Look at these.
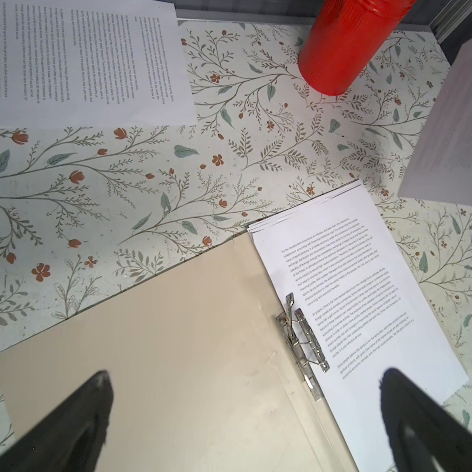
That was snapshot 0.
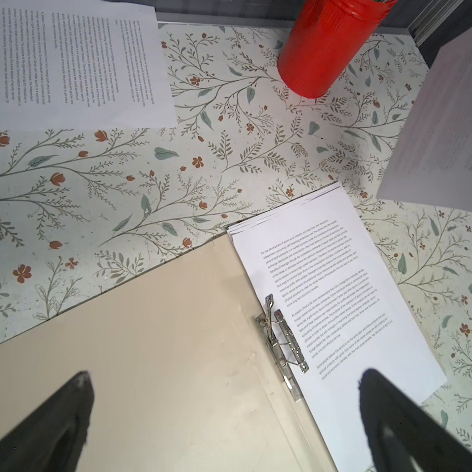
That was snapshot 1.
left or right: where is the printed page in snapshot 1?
left
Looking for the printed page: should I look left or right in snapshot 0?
left
